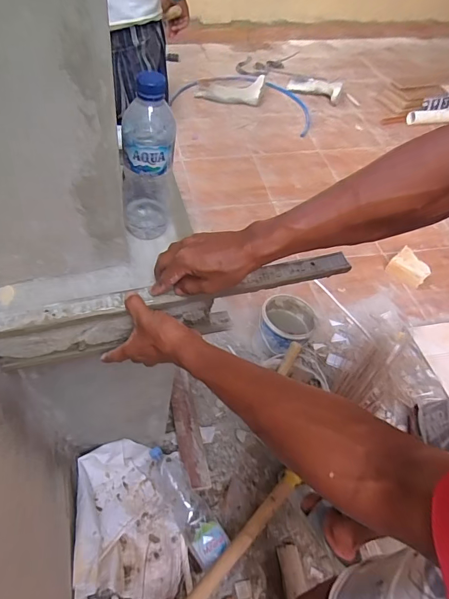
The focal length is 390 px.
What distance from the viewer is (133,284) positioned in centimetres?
52.4

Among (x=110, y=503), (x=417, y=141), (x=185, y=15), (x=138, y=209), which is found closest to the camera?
(x=417, y=141)

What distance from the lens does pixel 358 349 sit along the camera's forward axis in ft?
4.672

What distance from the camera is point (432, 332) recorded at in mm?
1492

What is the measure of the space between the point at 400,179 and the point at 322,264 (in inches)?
7.28

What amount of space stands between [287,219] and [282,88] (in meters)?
2.329

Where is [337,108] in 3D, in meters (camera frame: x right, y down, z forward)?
(0.616, -1.126, 2.364)

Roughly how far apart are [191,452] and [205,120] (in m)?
1.806

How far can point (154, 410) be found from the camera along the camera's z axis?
86.9 cm

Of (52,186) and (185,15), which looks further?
(185,15)

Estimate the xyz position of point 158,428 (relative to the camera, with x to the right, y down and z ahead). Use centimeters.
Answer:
(-18.1, 32.4, 97.0)

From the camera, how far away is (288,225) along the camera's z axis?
0.433 m

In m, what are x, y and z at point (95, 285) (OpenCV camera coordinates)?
(-0.187, -0.022, 0.514)

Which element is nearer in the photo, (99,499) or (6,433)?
(6,433)

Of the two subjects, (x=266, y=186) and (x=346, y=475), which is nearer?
(x=346, y=475)

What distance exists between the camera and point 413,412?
1.290 metres

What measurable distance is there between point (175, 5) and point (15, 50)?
1.165 meters

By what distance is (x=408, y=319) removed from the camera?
157.2 cm

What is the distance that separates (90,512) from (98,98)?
0.878 metres

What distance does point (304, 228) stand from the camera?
1.391ft

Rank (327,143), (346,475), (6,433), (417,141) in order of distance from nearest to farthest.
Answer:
(346,475)
(417,141)
(6,433)
(327,143)

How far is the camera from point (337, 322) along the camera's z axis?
1520mm

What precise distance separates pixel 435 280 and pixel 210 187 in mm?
1034
